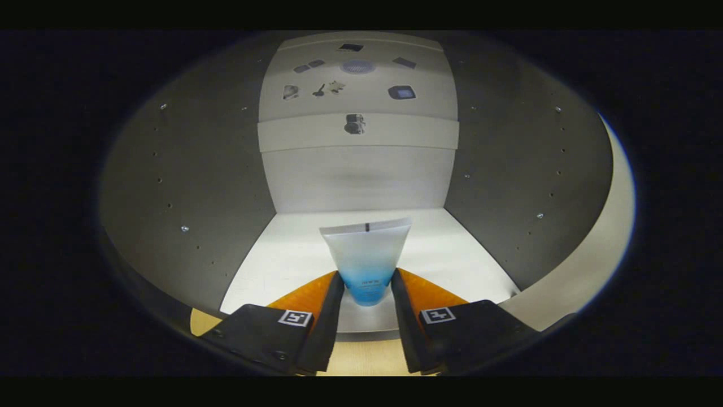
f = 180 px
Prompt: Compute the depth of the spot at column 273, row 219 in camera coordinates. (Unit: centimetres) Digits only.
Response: 34.8

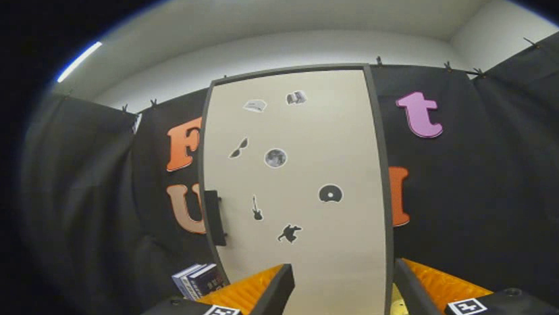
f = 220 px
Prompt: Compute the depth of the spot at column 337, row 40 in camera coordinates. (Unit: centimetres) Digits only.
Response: 140.9

